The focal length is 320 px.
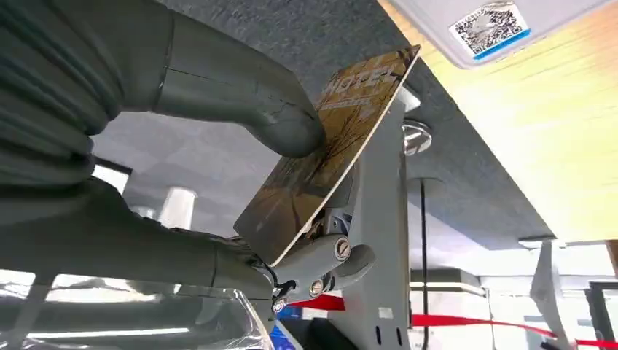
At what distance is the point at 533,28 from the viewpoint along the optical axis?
12.1cm

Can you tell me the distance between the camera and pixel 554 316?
271.5 cm

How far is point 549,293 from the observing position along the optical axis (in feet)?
9.13

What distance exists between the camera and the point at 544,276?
2858mm

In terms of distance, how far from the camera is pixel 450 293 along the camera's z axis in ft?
16.04

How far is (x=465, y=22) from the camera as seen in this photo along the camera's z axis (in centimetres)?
12.3
